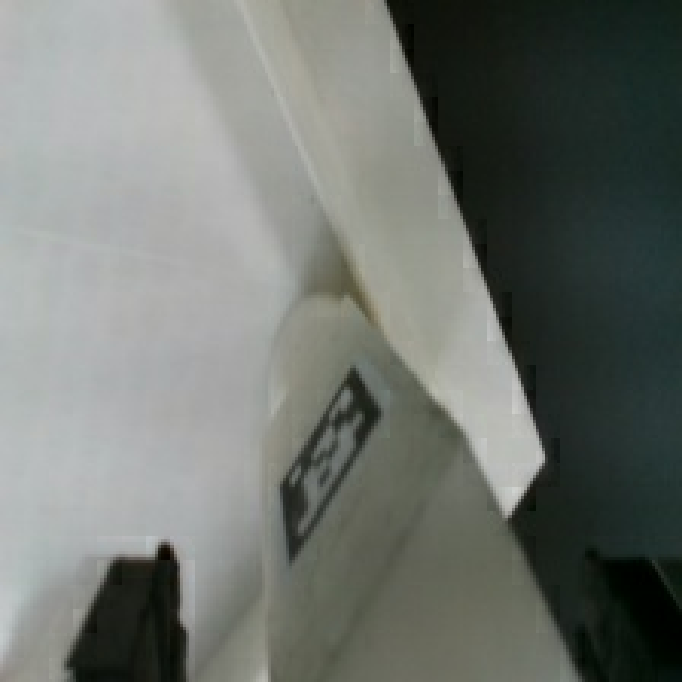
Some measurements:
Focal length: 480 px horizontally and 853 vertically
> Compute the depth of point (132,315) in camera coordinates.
13.7 centimeters.
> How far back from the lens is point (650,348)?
18.0 centimeters.
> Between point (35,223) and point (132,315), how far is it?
2.8 centimeters.
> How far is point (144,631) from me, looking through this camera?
7.1 centimeters.
